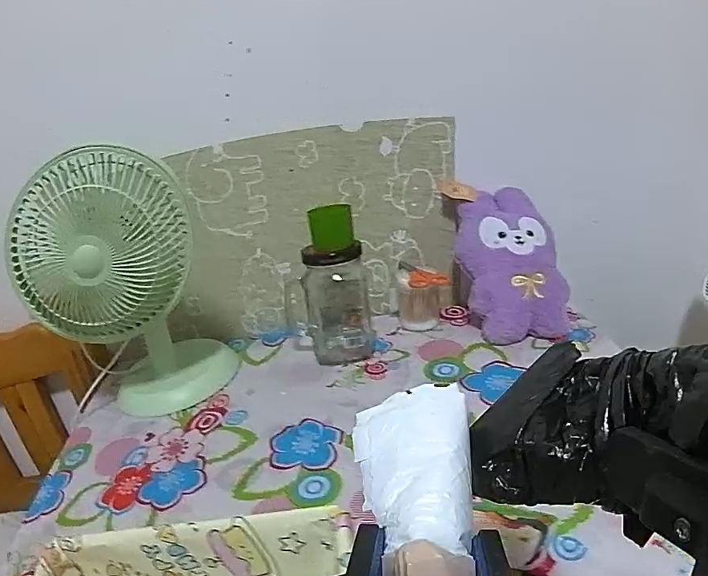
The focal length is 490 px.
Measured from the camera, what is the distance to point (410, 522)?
10.6 cm

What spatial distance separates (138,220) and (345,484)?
1.043 feet

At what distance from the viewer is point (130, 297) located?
0.48 metres

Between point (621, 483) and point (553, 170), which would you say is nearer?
point (621, 483)

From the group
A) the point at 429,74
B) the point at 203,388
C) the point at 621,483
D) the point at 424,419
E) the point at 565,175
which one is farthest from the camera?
the point at 565,175

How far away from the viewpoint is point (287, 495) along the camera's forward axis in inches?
15.46

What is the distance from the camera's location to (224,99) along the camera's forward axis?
62.8 centimetres

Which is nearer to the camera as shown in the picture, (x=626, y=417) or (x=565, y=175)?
(x=626, y=417)

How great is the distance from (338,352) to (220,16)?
48.8 cm

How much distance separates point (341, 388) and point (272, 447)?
0.389ft

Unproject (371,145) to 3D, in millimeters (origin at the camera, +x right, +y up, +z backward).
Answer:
(19, 199, -665)

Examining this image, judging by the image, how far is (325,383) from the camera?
1.856ft

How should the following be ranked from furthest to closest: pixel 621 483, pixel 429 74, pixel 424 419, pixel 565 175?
pixel 565 175 → pixel 429 74 → pixel 424 419 → pixel 621 483

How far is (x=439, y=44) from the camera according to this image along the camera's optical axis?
0.62m

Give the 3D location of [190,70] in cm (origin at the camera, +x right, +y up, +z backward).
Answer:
(-22.7, 30.8, -60.8)

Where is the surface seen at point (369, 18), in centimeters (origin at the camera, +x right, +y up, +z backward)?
(0.7, 37.4, -60.4)

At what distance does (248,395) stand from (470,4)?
59.8 centimetres

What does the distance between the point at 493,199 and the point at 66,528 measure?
0.66 meters

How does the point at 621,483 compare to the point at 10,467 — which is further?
the point at 10,467

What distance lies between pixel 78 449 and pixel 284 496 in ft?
0.99

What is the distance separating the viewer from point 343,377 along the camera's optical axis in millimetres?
573

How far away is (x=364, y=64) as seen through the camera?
2.060ft

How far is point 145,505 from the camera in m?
0.41
